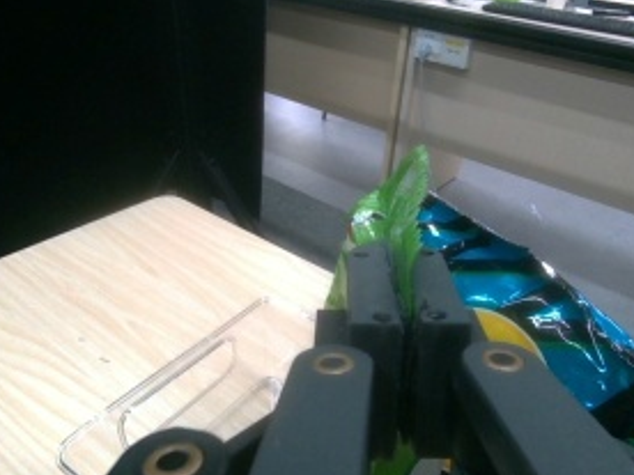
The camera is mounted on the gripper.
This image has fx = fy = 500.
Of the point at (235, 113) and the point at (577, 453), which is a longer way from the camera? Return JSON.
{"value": "point at (235, 113)"}
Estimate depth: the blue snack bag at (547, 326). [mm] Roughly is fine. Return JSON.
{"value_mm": 160}
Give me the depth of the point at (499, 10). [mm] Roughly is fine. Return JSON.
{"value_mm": 1369}
